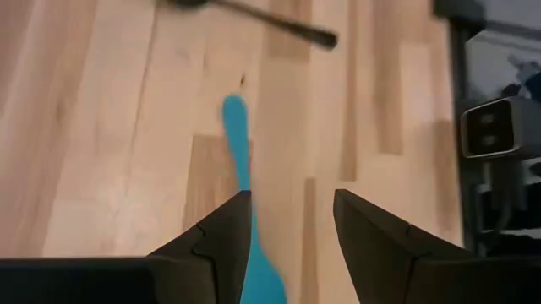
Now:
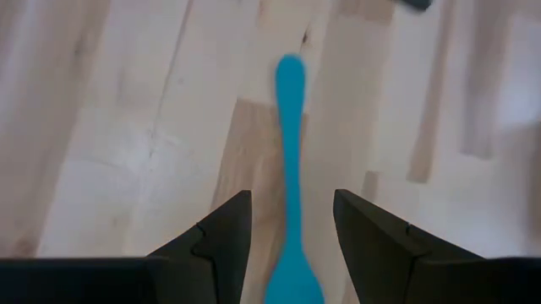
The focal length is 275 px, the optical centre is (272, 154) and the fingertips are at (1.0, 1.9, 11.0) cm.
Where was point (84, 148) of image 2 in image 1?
[71, 190]
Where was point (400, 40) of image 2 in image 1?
[317, 71]
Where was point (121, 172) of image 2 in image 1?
[103, 208]
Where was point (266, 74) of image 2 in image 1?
[214, 112]
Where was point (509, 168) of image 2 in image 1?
[418, 161]
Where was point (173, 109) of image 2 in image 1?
[143, 149]
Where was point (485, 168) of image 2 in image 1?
[400, 163]
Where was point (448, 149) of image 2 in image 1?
[368, 151]
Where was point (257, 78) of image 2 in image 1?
[207, 116]
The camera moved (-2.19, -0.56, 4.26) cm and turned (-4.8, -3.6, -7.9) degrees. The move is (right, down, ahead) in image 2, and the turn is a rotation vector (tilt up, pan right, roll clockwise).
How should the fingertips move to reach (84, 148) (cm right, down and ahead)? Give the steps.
In image 1: (71, 190)
Lens distortion: small, but the shift is too small to rely on once the turn is undone
Depth by eye ≈ 15.7 cm
Right of the camera = (x − centre x) × depth ÷ focal length = (84 − 272) × 15.7 ÷ 275 = -10.7 cm
Down from the camera = (y − centre y) × depth ÷ focal length = (148 − 154) × 15.7 ÷ 275 = -0.3 cm
Offset = (right, down, depth) − fingertips = (-10.7, -0.3, 15.7) − (1.0, 1.9, 11.0) = (-11.7, -2.2, 4.7) cm
Between the fingers? no
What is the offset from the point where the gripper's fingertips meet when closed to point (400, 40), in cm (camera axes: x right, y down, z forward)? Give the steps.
In image 1: (317, 71)
Lens distortion: small
Corrected for the turn = (317, 71) rotated by (4.8, 3.6, 7.9) degrees = (350, 52)
Shift in x = 350 − 400 = -50 px
Pixels from centre = 350 − 272 = 78 px
Depth = (focal length × move right − pixels from centre × move ahead) ÷ shift = (275 × (-2.19) − 78 × 4.26) ÷ (-50) = (-602.25 − 332.28) ÷ (-50) = -934.53 ÷ (-50) = 18.7 cm
Right of the camera ≈ 8.8 cm
Down from the camera ≈ -7.9 cm
Offset = (right, down, depth) − fingertips = (8.8, -7.9, 18.7) − (1.0, 1.9, 11.0) = (7.8, -9.8, 7.7) cm
Between the fingers? no
